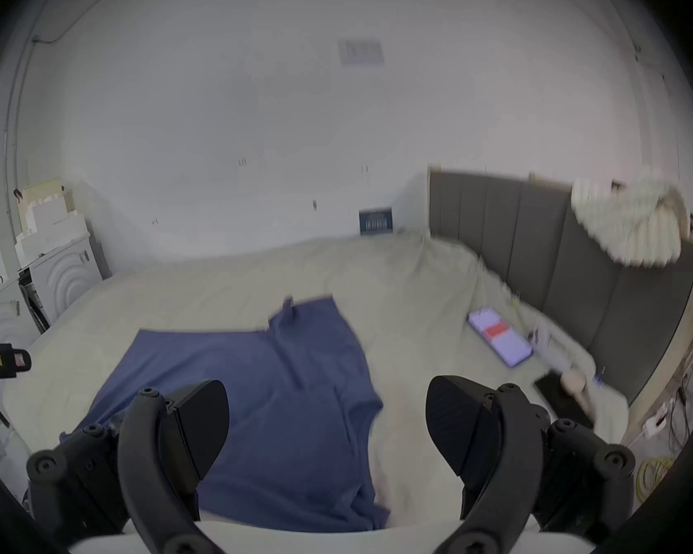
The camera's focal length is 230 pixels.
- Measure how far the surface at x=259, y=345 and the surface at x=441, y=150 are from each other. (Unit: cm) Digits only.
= 124.4
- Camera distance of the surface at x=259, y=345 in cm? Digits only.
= 48.1
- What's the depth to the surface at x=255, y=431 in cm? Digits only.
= 29.8
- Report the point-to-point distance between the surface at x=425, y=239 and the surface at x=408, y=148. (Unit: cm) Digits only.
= 52.4
